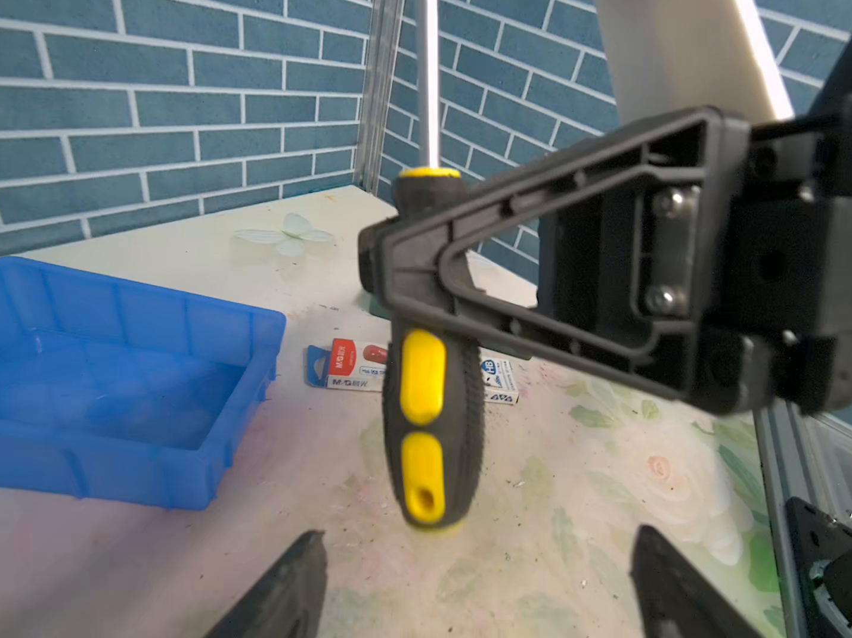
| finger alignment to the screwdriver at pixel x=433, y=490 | left by 1.1 cm, then up by 1.1 cm |
